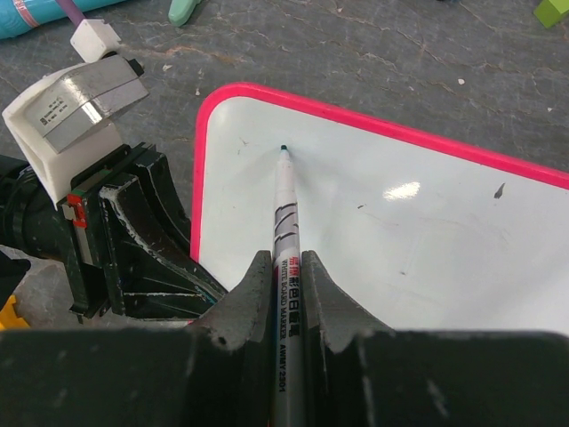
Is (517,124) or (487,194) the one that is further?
(517,124)

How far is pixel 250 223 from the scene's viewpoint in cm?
21.2

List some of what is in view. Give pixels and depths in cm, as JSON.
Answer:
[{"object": "whiteboard marker", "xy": [284, 213], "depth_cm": 14.9}]

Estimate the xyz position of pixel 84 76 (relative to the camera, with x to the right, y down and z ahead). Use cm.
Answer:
(-9.0, -6.2, 17.4)

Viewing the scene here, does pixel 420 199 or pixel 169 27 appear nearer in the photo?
pixel 420 199

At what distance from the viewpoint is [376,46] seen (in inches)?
16.72

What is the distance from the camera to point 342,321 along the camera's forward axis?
8.1cm

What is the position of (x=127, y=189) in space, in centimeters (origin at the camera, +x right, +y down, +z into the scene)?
(-8.3, -1.3, 20.6)

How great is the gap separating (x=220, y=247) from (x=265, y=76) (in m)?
0.260

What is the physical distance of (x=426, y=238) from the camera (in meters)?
0.188

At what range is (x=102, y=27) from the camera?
0.660 ft

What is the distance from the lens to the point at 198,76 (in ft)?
1.402

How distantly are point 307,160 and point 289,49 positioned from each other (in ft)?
0.961

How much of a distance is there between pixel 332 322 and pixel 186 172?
0.353 m

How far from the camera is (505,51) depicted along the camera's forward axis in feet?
1.368

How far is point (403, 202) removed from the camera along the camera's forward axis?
0.181 m

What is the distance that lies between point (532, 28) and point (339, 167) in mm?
395
